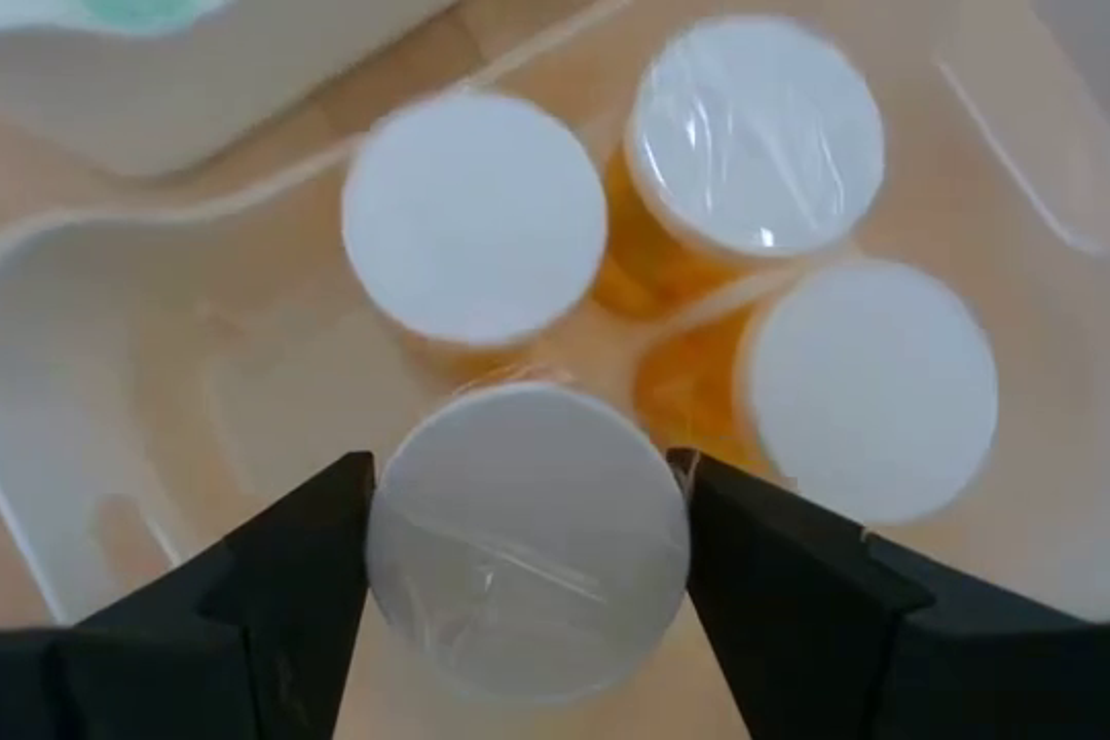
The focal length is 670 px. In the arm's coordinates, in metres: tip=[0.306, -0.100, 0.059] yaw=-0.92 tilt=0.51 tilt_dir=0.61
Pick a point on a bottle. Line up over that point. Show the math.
Bottle: pixel (529, 539)
Where the gripper would land: (529, 479)
Error right in the picture ~ -0.003 m
Error up in the picture ~ -0.007 m
Picture right, in the arm's axes = (cos(yaw), sin(yaw)) = (cos(-0.92), sin(-0.92)) = (0.606, -0.796)
Picture up, in the arm's axes = (-sin(yaw), cos(yaw)) = (0.796, 0.606)
Move = error right * picture right + error up * picture up = -0.003 * (0.606, -0.796) + (-0.007) * (0.796, 0.606) = (-0.007, -0.002) m
Goal = tip + move = (0.306, -0.100) + (-0.007, -0.002) = (0.299, -0.102) m
Distance to move = sqrt((-0.007)**2 + (-0.002)**2) = 0.007 m
Already lined up (within 0.02 m)? 0.007 < 0.02, so yes
